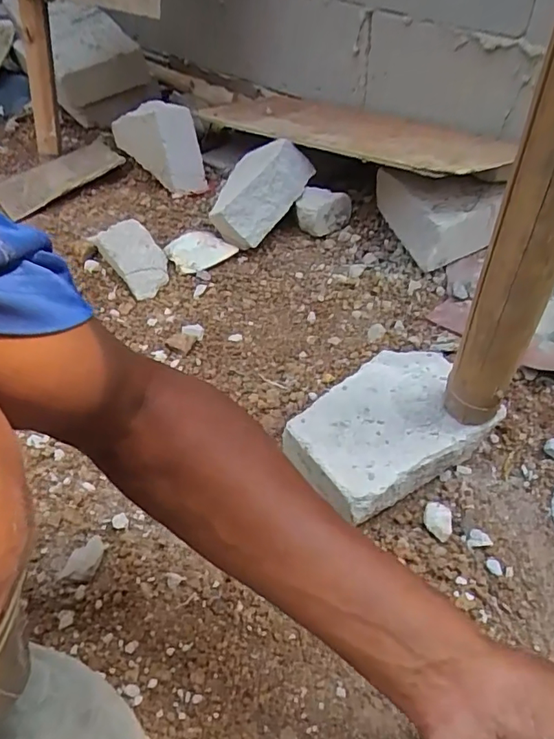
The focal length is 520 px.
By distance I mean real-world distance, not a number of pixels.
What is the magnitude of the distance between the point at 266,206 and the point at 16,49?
115.0 centimetres

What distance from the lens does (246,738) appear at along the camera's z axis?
1.370ft

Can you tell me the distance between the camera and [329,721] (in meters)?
0.420

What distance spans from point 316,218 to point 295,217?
0.129 ft

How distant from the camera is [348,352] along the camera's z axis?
2.237ft

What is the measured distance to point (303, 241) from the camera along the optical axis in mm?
834

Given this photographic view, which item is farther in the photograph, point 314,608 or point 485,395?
point 485,395

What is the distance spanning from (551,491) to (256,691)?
34.6cm

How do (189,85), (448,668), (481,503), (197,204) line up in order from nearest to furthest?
(448,668), (481,503), (197,204), (189,85)

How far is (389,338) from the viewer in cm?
69.6

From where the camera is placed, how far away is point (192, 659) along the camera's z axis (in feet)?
1.487

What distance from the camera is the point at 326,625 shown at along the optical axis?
0.935 feet

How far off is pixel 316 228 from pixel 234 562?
0.635 metres

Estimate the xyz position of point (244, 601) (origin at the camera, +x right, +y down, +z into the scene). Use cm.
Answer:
(-3.0, 21.2, 47.5)

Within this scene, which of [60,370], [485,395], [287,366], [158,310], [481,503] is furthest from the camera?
[158,310]

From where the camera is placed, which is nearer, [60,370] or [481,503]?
[60,370]

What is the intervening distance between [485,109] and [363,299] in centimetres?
53.7

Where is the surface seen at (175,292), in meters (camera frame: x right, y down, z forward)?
(-0.153, -0.116, 0.781)

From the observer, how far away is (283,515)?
0.970 feet

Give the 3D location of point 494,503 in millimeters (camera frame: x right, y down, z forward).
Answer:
(225, 138, 536)

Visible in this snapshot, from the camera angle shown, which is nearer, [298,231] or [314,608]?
[314,608]

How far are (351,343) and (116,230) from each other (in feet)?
1.337

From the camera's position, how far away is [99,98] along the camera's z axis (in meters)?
1.233
